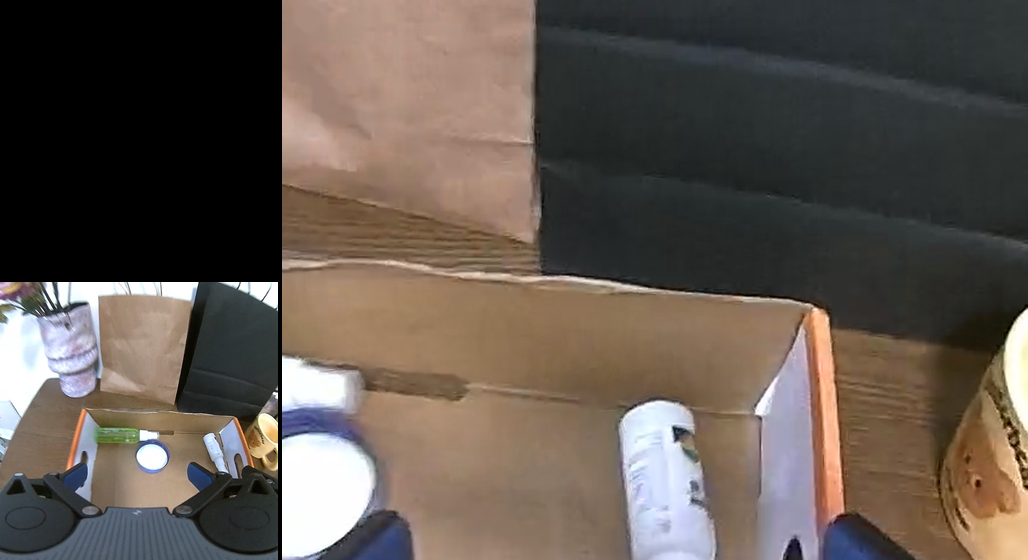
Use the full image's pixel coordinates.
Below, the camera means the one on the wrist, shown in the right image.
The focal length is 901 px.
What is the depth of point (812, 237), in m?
0.373
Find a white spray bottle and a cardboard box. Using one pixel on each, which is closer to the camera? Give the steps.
White spray bottle: at (673, 533), depth ≈ 30.2 cm
Cardboard box: at (498, 401), depth ≈ 36.8 cm
Depths: 30.2 < 36.8
Answer: white spray bottle
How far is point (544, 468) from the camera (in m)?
0.348
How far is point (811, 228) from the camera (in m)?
0.370
